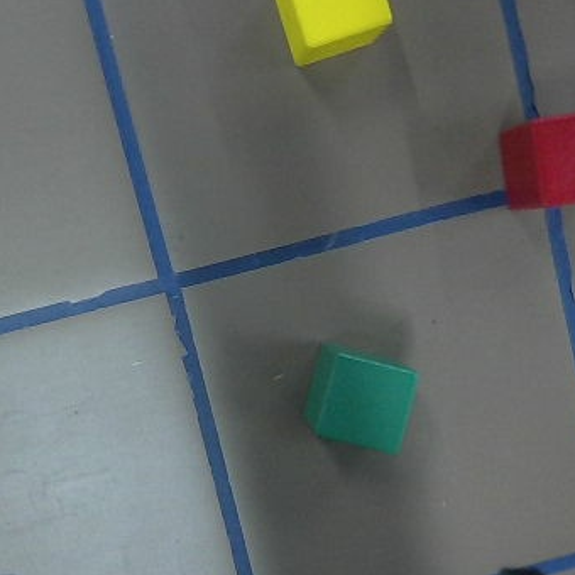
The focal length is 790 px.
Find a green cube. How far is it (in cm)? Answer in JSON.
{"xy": [361, 399], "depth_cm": 44.7}
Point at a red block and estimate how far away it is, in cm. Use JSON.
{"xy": [560, 161], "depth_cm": 43.5}
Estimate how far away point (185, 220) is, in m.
0.48
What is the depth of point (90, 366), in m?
0.49
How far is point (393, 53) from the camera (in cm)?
46.5
